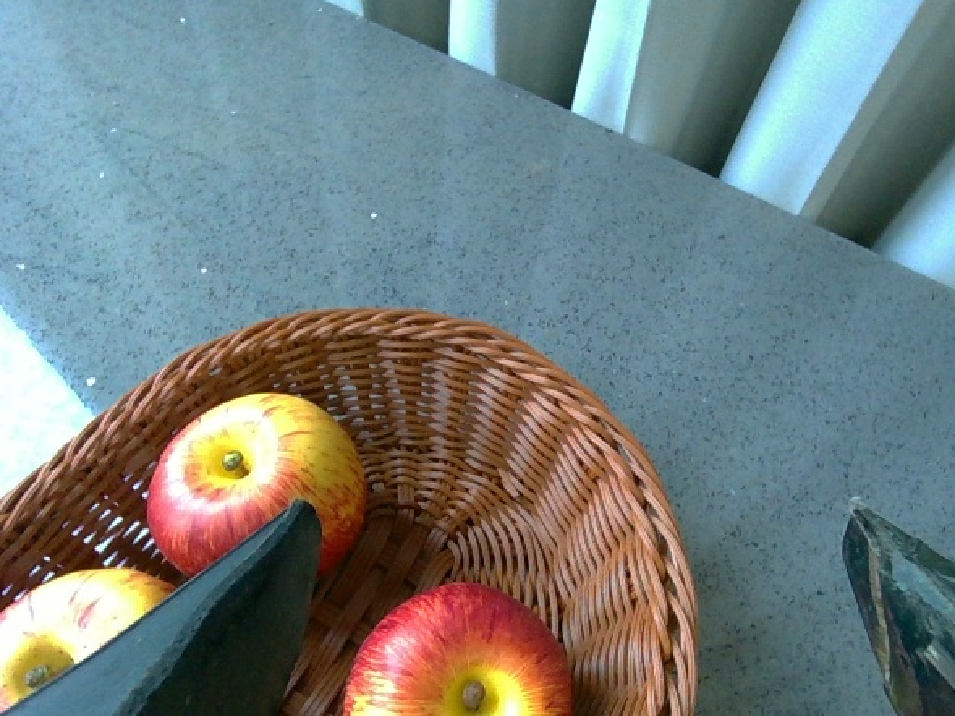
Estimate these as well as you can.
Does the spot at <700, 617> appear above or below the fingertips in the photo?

below

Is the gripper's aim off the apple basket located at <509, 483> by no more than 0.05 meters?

no

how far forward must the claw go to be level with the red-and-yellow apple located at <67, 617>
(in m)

0.06 meters

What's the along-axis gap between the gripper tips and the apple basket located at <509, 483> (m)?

0.15 meters

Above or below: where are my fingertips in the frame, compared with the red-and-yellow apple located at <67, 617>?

above

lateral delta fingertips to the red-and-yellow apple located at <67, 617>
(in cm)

left: 15 centimeters

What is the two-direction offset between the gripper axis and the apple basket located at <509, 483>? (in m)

left: 0.01 meters; down: 0.11 meters

